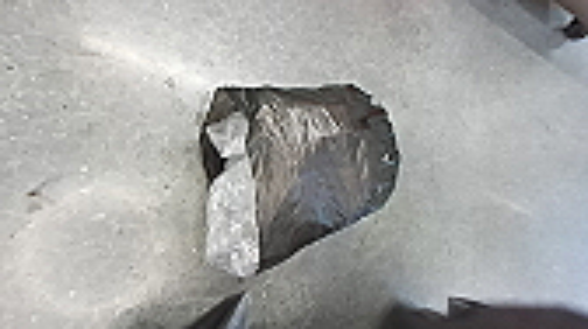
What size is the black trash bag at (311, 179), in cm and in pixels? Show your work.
Actual size ≈ 31.1 cm
Edges: (212, 182), (394, 177)
Size in pixels = √((394 − 212)² + (182 − 177)²) = 182 px
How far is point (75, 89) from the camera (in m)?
0.551
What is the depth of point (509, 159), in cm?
107.7
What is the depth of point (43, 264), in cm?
51.2
